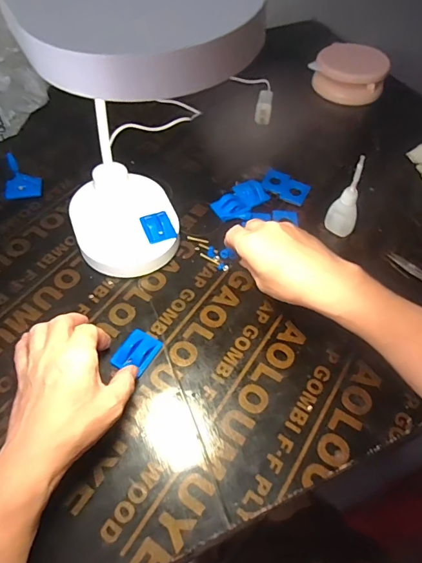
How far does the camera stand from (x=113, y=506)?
32.6cm

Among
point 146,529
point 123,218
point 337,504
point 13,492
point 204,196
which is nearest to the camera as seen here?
point 13,492

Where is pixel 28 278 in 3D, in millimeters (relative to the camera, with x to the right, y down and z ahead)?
(-208, -3, 462)

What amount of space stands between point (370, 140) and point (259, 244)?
36.5cm

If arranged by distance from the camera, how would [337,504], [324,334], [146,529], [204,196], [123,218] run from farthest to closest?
[337,504], [204,196], [123,218], [324,334], [146,529]

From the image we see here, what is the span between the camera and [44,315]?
1.410ft

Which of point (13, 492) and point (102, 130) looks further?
point (102, 130)

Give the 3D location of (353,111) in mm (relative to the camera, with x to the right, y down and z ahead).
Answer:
(241, -287, 684)

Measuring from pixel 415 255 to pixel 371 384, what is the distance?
0.614 feet

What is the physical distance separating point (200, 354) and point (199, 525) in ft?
0.489

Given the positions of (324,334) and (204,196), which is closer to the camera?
(324,334)

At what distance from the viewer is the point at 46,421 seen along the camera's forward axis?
11.64 inches

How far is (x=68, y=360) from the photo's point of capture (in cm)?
31.7

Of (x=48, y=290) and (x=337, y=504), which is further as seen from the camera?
(x=337, y=504)

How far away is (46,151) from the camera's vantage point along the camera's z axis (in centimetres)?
58.6

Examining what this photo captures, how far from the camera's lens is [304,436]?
36.4cm

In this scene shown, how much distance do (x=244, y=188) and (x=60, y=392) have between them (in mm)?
356

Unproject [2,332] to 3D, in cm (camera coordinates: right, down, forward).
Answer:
(-21.6, 5.2, 42.0)

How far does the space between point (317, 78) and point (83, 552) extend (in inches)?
28.99

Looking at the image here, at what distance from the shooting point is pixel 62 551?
1.010ft

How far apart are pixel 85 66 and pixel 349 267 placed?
273mm

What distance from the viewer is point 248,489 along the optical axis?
336 millimetres

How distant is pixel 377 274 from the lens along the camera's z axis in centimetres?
47.9
